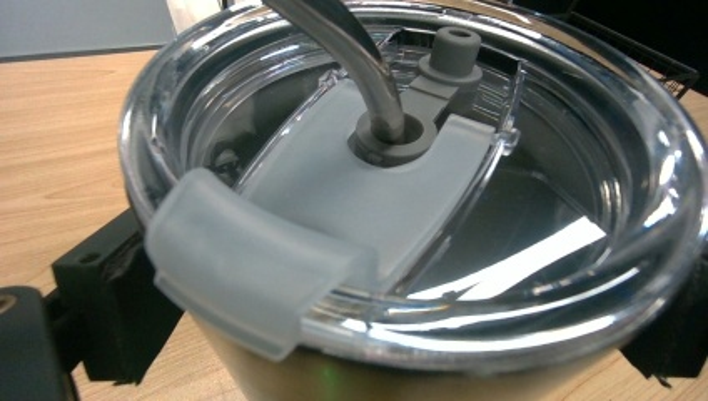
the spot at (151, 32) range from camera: 59.7 inches
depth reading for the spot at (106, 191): 9.9 inches
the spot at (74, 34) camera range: 55.2 inches
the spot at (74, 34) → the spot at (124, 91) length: 58.5 inches
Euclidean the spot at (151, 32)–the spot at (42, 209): 63.2 inches
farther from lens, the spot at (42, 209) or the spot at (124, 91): the spot at (124, 91)
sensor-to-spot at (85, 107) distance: 12.3 inches
